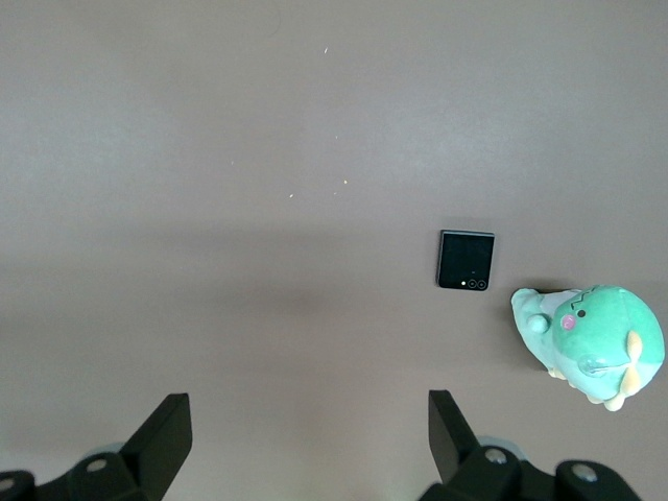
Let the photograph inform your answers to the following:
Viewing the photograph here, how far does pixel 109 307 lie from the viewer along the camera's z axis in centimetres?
64.5

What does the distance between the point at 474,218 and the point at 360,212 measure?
0.530 ft

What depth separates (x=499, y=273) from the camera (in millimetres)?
582

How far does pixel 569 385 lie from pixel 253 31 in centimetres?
68.8

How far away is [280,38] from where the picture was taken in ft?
1.82

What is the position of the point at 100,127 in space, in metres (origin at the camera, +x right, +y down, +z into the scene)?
(-0.351, -0.185, 0.597)

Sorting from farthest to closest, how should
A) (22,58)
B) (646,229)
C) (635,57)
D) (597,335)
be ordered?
(22,58) > (646,229) > (635,57) > (597,335)

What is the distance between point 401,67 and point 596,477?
1.795 ft

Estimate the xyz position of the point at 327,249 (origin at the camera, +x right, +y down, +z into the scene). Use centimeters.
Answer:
(-1.4, -0.3, 59.8)

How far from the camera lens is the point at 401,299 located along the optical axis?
1.971 ft

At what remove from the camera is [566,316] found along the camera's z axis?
1.468 ft

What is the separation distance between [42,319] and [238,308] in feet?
1.10

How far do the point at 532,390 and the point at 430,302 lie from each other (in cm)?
20.9

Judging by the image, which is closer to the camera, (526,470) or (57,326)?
(526,470)

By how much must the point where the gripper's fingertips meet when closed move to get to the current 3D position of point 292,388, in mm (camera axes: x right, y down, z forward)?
(-59, 158, 477)

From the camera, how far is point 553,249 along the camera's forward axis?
0.57 meters

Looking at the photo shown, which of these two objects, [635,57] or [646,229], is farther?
[646,229]

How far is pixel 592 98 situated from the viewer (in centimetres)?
53.1

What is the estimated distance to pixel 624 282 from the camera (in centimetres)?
56.7

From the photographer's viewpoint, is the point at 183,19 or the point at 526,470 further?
the point at 183,19

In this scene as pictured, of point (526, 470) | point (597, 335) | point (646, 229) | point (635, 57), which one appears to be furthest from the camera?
point (646, 229)

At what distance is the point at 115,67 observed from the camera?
0.58 metres

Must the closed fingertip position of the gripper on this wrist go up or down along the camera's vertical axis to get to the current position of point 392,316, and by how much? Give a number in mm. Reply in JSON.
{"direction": "down", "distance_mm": 37}

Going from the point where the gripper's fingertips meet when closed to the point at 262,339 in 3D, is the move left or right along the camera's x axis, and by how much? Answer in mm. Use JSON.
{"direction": "left", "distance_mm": 105}

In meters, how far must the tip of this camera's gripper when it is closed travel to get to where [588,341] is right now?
0.38

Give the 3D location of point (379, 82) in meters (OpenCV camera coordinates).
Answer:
(0.059, -0.232, 0.552)

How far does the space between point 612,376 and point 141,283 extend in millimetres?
636
